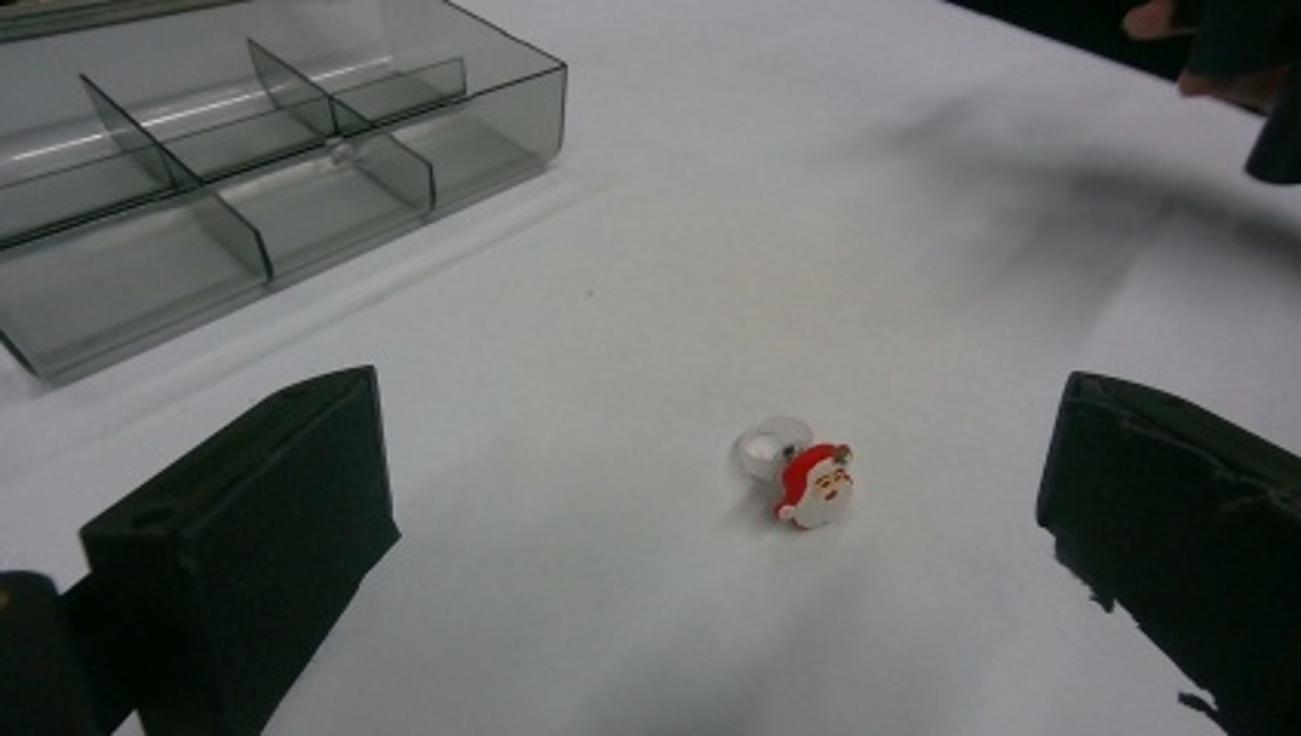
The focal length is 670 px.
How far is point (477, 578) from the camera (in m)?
0.16
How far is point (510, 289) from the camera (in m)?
0.22
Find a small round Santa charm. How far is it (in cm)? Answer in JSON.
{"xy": [793, 464], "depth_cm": 16.1}
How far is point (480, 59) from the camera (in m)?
0.27
